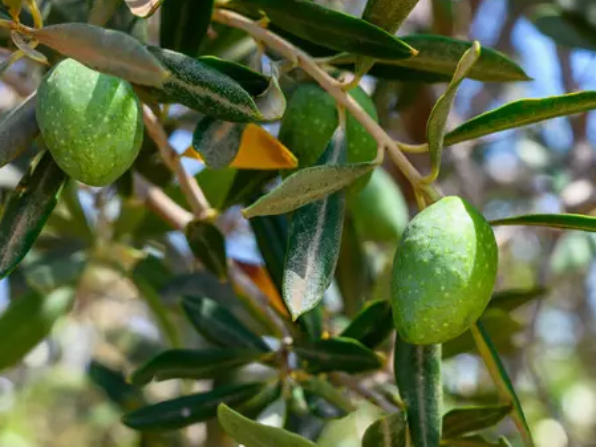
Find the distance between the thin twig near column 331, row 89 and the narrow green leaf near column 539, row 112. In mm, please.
The real-world distance between the thin twig near column 331, row 89 and the narrow green leaf near column 539, row 112 is approximately 39mm.
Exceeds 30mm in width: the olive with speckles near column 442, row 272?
No
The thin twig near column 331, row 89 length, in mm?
Along its longest axis, the thin twig near column 331, row 89 measures 52mm.
